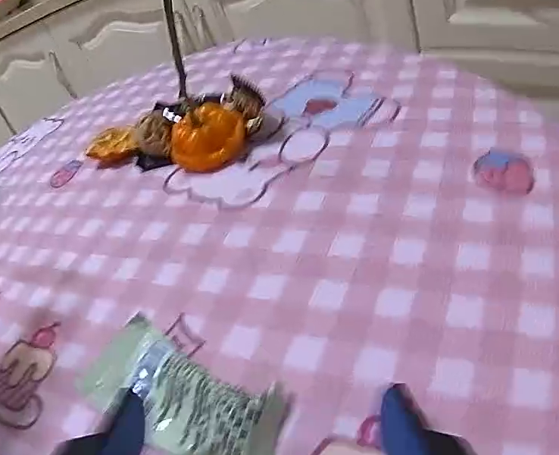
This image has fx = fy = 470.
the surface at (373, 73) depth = 28.3 cm.
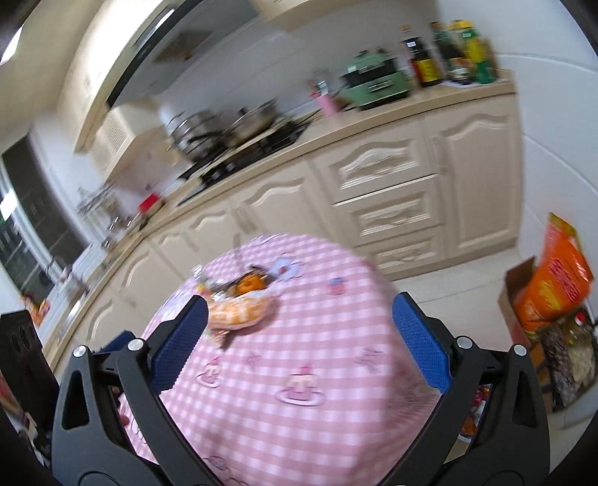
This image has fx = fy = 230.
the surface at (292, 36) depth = 91.6 cm.
